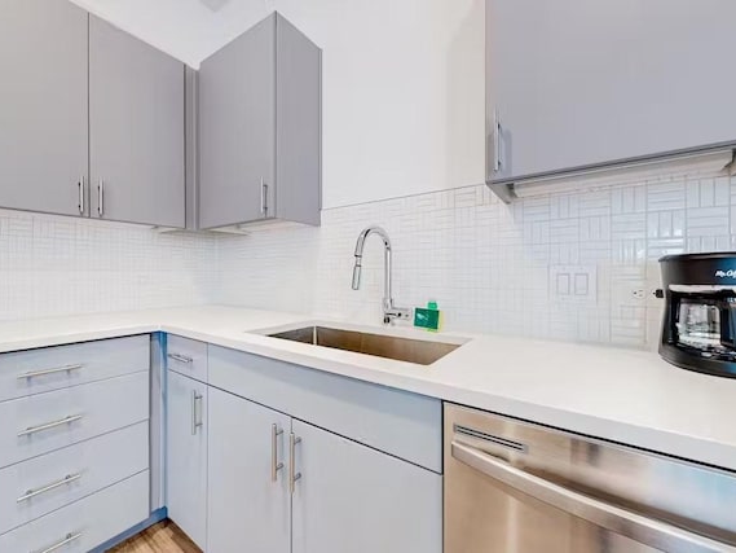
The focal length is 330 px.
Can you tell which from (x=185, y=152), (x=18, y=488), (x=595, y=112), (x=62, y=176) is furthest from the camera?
(x=185, y=152)

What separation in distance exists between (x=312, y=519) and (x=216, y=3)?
2807mm

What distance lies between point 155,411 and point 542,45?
1.89 metres

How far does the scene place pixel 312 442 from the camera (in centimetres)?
94

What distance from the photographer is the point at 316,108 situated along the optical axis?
1.68m

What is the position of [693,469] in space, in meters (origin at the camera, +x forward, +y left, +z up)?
(0.45, -0.46, -0.27)

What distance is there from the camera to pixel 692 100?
25.1 inches

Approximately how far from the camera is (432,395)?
698 millimetres

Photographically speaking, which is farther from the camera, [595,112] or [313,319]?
[313,319]

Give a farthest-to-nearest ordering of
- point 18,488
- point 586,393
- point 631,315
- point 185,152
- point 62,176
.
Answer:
point 185,152 → point 62,176 → point 18,488 → point 631,315 → point 586,393

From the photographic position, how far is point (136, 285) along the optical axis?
1958mm

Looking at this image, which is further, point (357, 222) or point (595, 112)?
point (357, 222)

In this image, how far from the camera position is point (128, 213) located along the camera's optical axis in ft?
5.31

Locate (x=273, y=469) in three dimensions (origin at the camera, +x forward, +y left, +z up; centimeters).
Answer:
(102, 28, -58)

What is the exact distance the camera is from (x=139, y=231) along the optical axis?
1.97 meters

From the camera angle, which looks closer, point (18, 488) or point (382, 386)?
point (382, 386)

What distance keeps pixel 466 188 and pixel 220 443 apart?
51.2 inches

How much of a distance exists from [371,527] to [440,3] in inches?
69.2

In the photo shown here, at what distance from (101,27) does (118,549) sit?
7.24 ft

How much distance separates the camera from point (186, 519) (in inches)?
54.2

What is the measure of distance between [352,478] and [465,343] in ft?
1.75

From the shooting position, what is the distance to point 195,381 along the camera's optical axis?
133 centimetres

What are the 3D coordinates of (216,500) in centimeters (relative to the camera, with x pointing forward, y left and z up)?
(124, 55, -82)
